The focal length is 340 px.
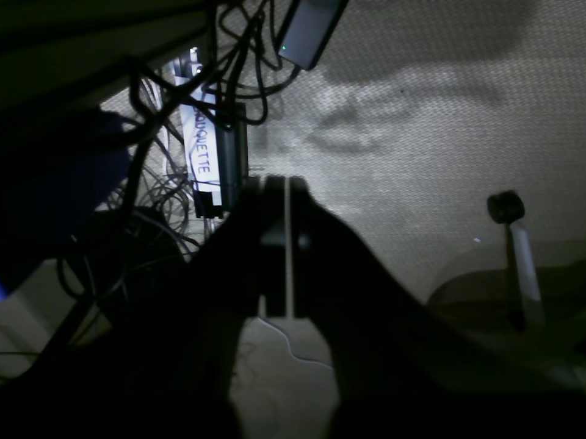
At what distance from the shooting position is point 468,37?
60.9cm

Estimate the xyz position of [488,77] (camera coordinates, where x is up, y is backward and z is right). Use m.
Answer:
(0.268, -0.647, 0.367)

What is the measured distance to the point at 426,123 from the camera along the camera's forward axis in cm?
70.5

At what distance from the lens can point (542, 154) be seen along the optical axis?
72.8 centimetres

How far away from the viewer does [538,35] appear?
1.965ft

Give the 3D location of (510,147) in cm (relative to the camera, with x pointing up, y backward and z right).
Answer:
(15.2, -72.4, 45.5)

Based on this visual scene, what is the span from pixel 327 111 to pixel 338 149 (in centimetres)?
8.9

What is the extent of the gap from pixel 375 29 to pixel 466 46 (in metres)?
0.17

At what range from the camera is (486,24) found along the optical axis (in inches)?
23.45

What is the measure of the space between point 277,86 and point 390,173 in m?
0.32

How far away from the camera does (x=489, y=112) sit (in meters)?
0.69

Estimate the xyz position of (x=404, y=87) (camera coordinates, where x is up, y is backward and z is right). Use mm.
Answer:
(259, -666, 217)

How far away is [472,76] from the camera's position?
0.65m

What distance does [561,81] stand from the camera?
642 millimetres

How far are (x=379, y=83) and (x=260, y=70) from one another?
234 millimetres

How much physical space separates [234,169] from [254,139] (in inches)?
3.17

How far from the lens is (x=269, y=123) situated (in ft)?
2.31

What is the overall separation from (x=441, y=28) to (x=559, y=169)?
415 mm
